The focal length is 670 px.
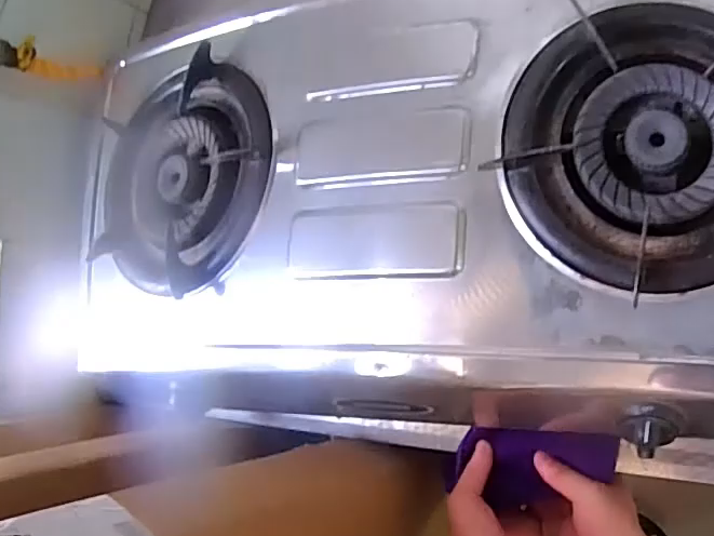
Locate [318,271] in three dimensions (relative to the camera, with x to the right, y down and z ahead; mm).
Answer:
(-31, 3, 543)

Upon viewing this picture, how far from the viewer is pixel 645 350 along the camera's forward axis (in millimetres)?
417

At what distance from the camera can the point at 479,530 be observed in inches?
19.12

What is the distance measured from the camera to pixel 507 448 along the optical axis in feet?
1.74

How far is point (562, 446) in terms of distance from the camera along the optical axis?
510 millimetres

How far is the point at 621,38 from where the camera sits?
44.5cm

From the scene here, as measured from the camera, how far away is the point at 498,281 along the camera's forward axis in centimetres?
46.7

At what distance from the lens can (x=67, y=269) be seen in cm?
70.3

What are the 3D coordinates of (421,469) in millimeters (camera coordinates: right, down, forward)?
(56, 183, 590)

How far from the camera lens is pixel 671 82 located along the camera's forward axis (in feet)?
1.39

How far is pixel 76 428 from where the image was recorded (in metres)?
0.69
